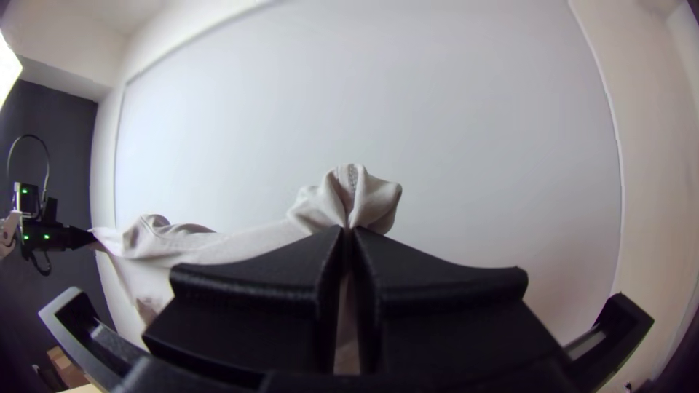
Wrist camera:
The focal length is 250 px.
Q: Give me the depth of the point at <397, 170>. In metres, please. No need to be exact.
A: 0.50 m
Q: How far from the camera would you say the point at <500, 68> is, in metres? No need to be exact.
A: 0.46 m
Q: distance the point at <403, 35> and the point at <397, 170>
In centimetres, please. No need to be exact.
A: 32 cm
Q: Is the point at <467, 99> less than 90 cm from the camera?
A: yes
